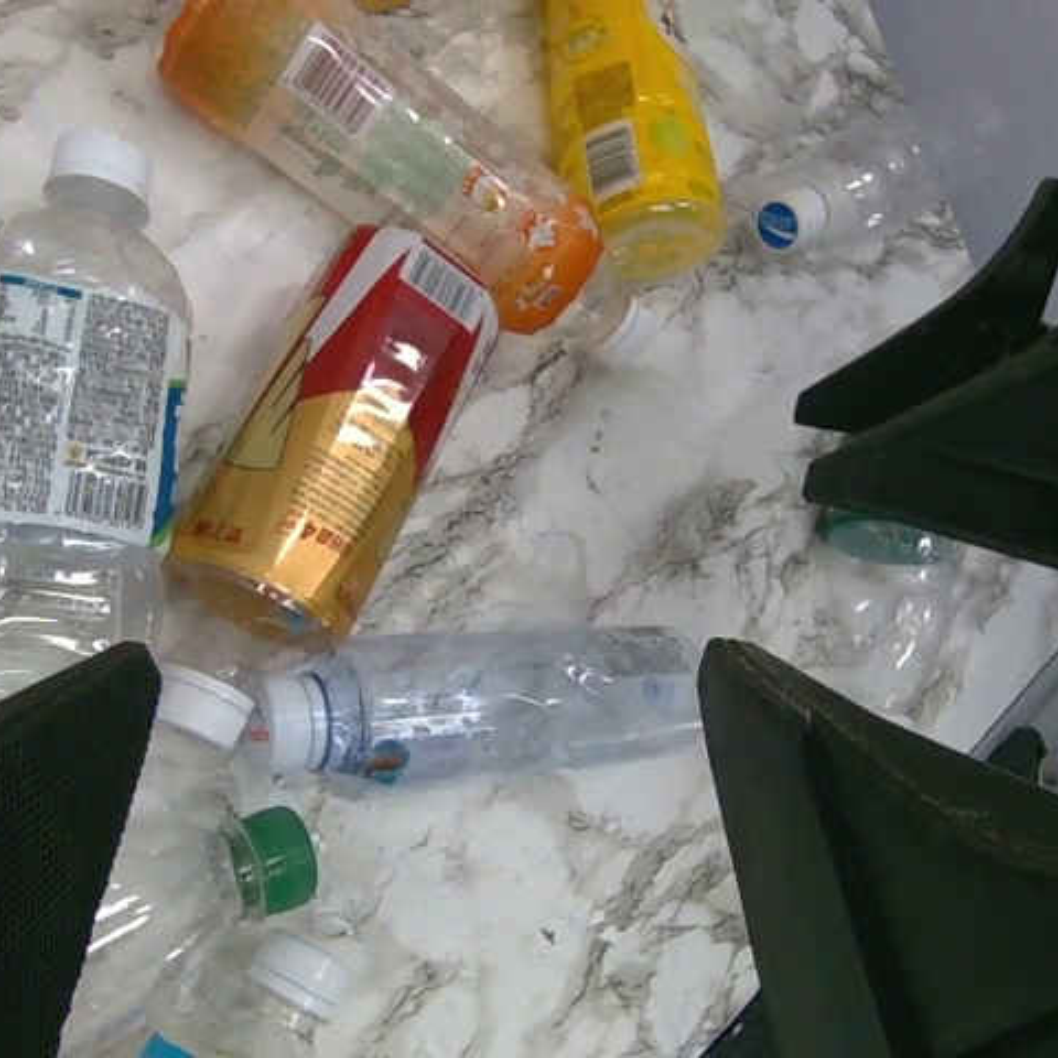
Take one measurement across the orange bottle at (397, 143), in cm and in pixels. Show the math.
True size ≈ 5.9 cm
Edge pixels: (347, 216), (440, 82)
Size in pixels = sqrt((440 - 347)^2 + (216 - 82)^2) = 163 px
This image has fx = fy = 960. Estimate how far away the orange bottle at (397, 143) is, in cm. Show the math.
Depth = focal length * true size / size in pixels = 960 * 5.9 / 163 = 34.7 cm
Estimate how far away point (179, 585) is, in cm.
30.7
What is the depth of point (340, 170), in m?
0.347
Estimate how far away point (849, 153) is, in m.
0.569
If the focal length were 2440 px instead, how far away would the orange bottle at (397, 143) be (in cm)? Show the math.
Depth = focal length * true size / size in pixels = 2440 * 5.9 / 163 = 88.3 cm
